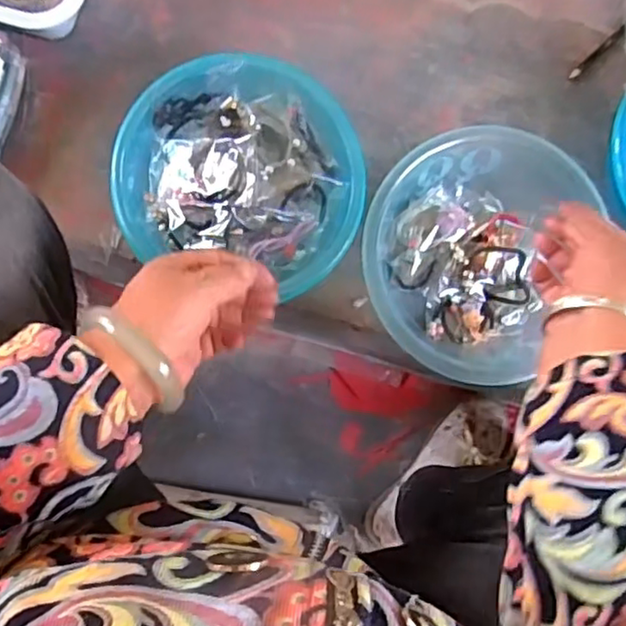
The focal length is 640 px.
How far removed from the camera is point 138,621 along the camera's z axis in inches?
8.19

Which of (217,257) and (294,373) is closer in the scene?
(217,257)

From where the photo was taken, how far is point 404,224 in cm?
66.8

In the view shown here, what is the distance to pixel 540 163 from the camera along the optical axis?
671mm

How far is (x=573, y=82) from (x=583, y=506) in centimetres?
54.4

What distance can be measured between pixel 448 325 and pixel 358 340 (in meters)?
0.139

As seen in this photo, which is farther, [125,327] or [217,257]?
[217,257]

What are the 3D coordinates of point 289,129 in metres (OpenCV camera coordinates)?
(-0.024, -0.169, 0.638)

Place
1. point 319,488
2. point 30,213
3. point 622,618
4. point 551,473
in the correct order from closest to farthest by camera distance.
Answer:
point 622,618
point 551,473
point 30,213
point 319,488

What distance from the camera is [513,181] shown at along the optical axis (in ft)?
2.256

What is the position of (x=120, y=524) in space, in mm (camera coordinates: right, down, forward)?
(-109, 121, 348)

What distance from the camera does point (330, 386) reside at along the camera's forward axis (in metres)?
0.843

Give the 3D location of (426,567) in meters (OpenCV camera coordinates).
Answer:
(0.085, 0.192, 0.463)

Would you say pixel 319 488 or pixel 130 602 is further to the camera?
pixel 319 488

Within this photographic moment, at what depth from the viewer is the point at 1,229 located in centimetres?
39.0

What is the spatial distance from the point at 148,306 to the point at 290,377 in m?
0.483

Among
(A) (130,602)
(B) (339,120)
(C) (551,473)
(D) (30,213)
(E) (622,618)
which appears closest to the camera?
(A) (130,602)

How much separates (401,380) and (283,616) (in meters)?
0.673

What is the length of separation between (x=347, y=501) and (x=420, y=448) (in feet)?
0.390

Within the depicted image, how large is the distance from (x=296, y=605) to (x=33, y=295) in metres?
0.283

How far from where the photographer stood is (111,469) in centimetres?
34.6

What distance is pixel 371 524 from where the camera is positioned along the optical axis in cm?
79.8

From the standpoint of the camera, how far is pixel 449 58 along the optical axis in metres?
0.719
